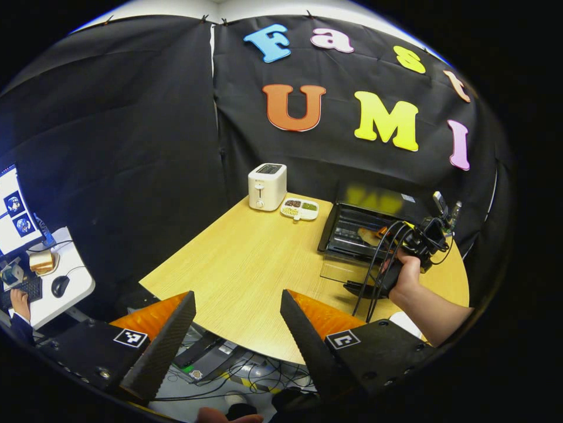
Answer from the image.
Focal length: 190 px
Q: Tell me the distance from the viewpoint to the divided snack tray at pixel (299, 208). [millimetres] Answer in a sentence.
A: The divided snack tray at pixel (299, 208) sits about 808 millimeters away.
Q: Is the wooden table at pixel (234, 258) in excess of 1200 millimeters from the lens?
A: Nope.
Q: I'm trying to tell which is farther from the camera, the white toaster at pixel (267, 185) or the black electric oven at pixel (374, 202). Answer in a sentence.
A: The white toaster, it's more distant.
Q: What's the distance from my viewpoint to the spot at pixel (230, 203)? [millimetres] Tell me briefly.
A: Close to 1193 millimeters.
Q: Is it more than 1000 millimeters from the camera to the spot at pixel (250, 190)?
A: Nope.
